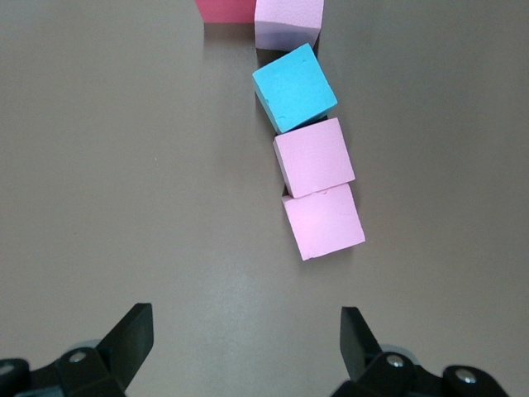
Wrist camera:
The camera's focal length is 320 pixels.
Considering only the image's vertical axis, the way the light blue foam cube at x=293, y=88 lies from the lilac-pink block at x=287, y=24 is down.
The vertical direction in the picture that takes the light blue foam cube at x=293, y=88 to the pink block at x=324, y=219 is down.
